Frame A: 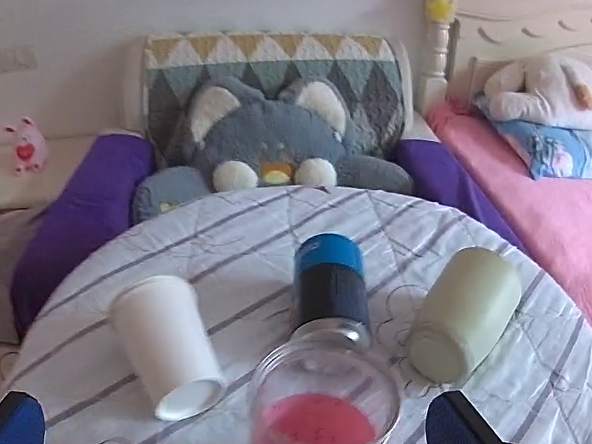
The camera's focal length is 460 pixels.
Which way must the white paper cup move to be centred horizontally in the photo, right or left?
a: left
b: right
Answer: b
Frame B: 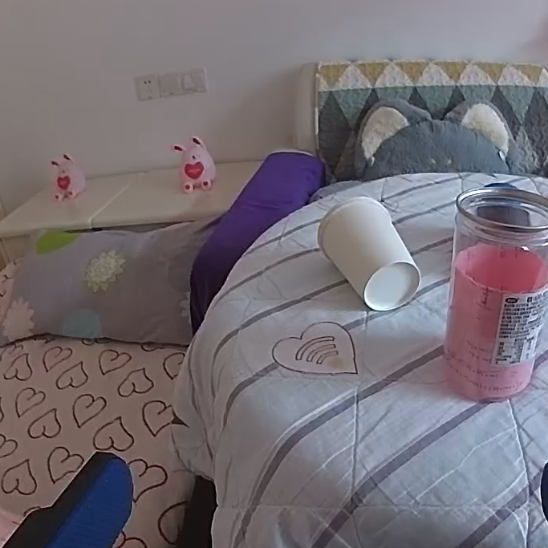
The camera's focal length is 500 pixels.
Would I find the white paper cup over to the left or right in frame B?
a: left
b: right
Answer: b
